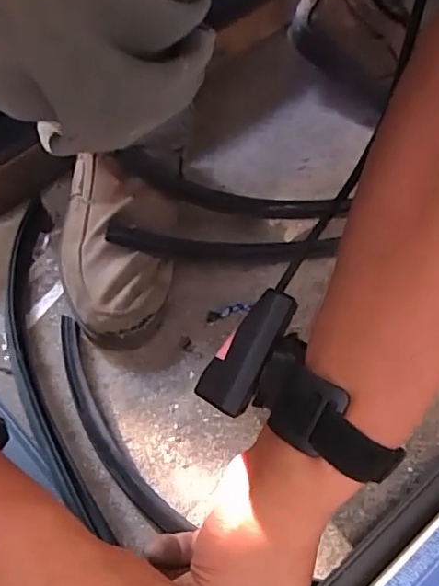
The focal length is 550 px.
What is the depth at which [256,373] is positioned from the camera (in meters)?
0.285

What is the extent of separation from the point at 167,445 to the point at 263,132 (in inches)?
14.97

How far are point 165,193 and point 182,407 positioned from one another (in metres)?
0.190

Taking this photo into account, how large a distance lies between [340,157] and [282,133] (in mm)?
69

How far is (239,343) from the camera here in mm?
291

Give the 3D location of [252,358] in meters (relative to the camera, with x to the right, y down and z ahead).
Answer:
(0.017, 0.036, 0.287)

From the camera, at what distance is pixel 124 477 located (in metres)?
0.397

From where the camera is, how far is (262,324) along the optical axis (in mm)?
289

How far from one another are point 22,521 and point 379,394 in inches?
6.55

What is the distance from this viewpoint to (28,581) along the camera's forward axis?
0.216 metres

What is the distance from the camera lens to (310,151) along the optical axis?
0.652 m

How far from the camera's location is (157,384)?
46.3 cm

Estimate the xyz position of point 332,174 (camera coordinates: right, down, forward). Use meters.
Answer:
(0.123, -0.120, 0.639)

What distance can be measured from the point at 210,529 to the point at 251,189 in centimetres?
41.4

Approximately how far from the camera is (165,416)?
1.454ft

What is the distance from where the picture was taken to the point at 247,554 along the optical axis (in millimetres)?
240

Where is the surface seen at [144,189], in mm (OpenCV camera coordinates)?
(-65, -83, 499)

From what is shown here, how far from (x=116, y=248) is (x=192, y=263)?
7.6cm
